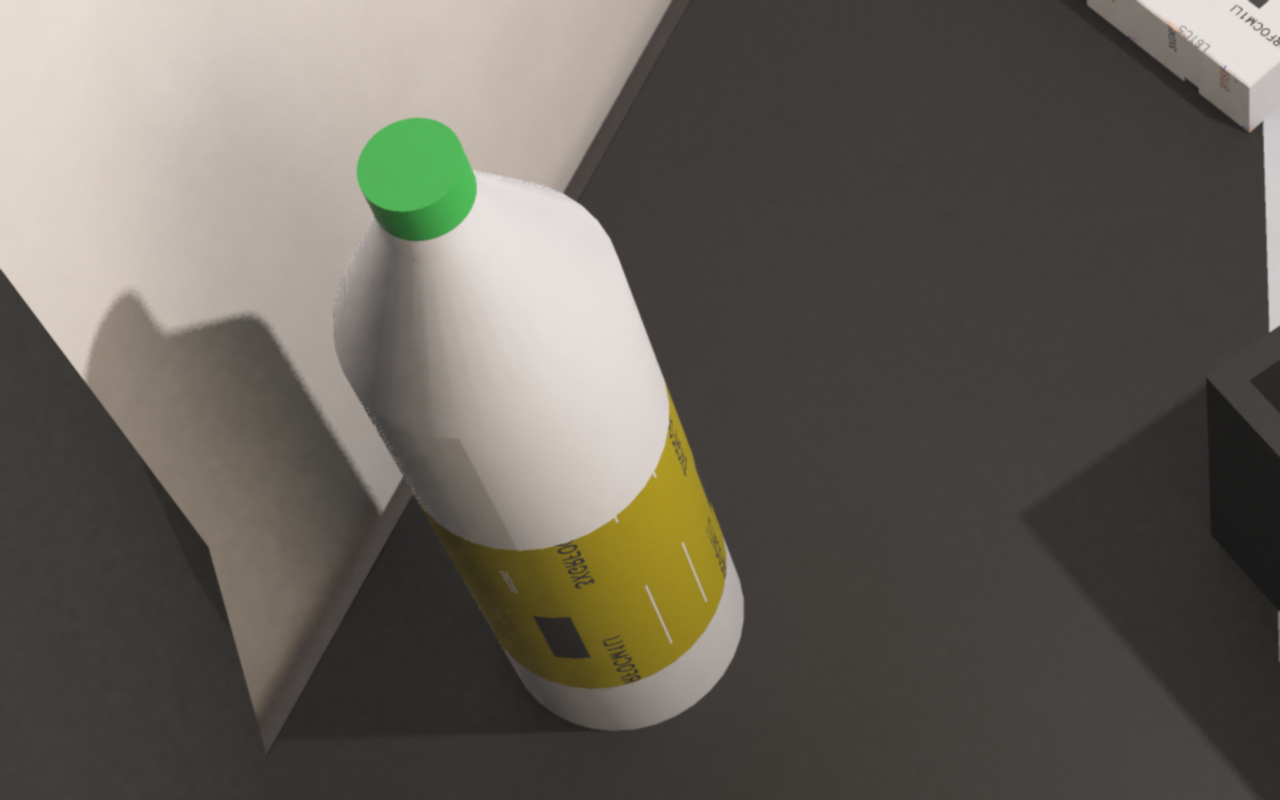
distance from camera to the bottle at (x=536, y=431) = 846mm
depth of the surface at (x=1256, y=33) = 1092mm
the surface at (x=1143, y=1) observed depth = 1107mm
